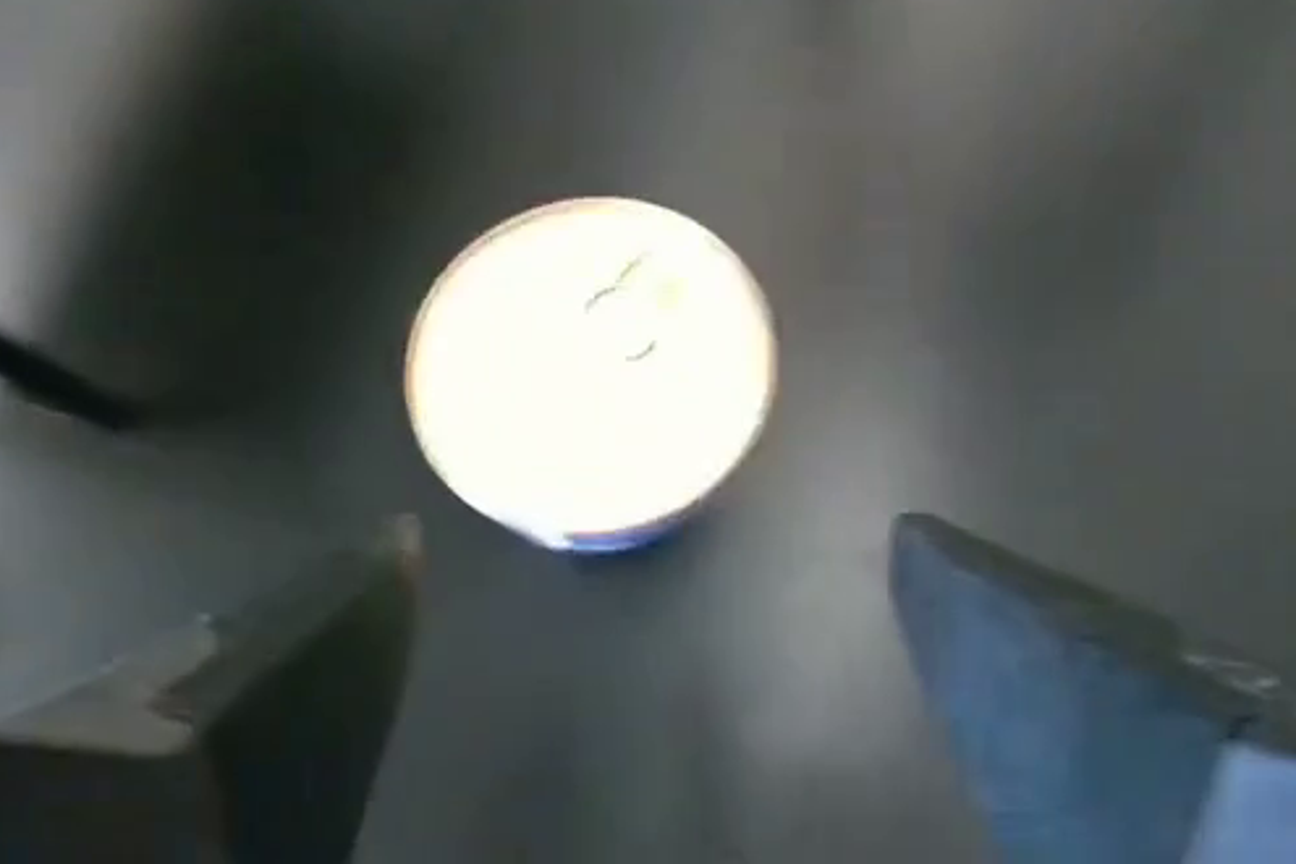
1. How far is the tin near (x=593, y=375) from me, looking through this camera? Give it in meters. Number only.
0.201
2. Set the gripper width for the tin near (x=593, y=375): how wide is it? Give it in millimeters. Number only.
89
